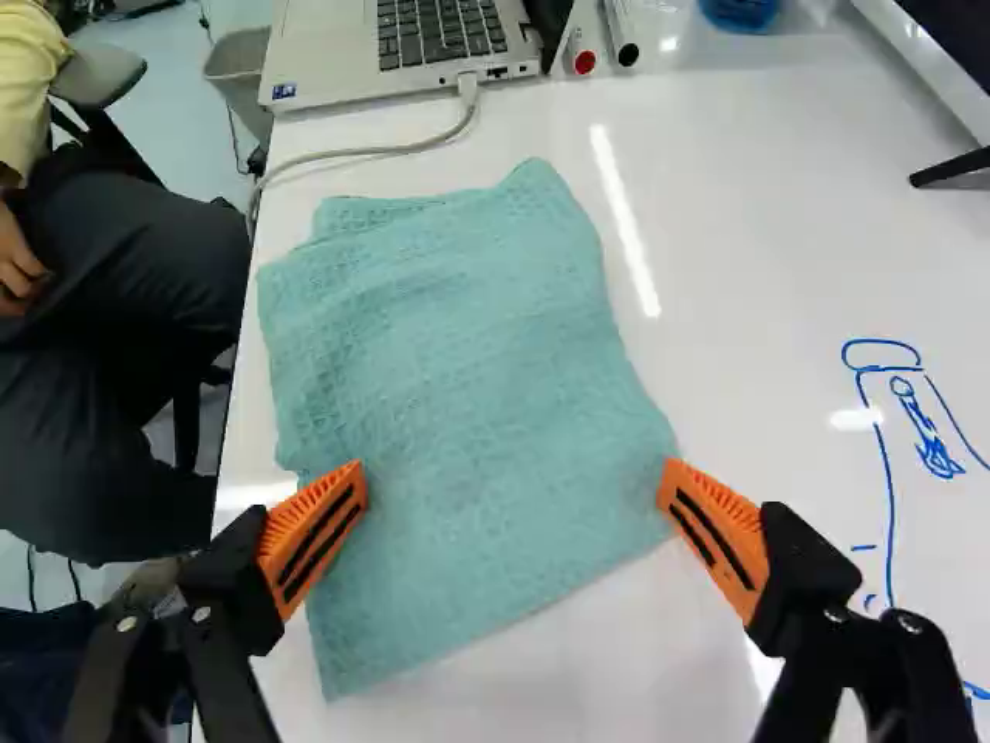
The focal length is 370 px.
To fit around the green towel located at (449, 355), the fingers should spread 18.0 centimetres.
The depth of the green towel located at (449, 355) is 18.4 centimetres.
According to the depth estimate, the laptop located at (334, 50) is 30.1 centimetres from the camera.
